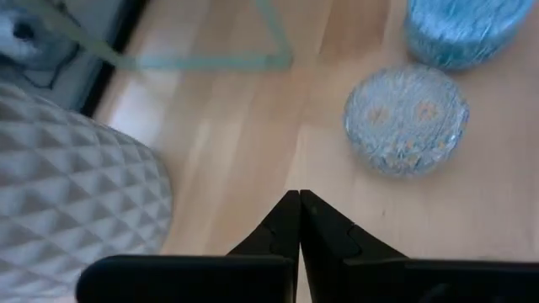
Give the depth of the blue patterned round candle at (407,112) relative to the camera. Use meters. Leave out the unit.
0.143
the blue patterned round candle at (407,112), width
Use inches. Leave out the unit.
2.4
